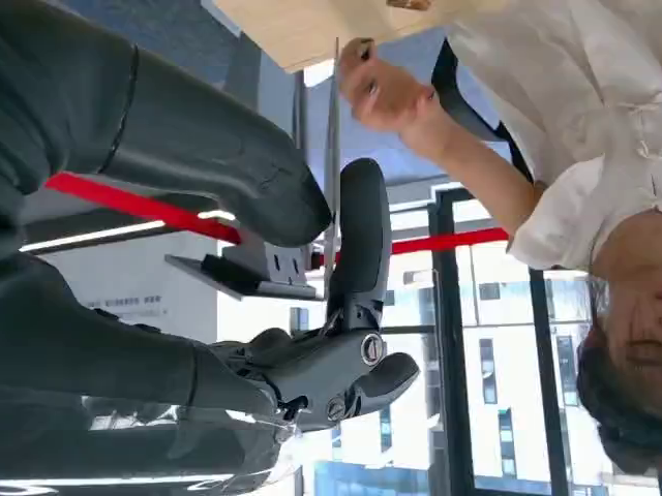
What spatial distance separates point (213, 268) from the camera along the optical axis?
124.7 centimetres

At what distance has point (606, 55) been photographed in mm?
638

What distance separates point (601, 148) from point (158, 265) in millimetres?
3028

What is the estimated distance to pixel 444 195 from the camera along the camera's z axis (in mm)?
3460

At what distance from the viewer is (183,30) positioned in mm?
1722

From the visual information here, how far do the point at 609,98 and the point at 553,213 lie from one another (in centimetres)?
19.1

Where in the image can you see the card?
[332, 124]

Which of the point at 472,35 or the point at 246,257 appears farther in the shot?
the point at 246,257

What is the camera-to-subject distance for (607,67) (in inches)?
25.23

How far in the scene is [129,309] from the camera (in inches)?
126.51

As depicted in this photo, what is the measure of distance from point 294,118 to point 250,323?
1.818 metres

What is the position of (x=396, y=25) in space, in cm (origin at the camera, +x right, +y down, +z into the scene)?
(8.2, -27.7, 55.4)

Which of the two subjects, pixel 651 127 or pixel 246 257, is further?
pixel 246 257

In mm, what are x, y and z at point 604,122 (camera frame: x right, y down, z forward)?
(394, -181, 636)

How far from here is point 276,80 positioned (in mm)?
1456

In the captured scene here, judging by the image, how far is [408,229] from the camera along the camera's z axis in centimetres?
356.7

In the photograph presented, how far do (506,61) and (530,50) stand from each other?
0.123 feet
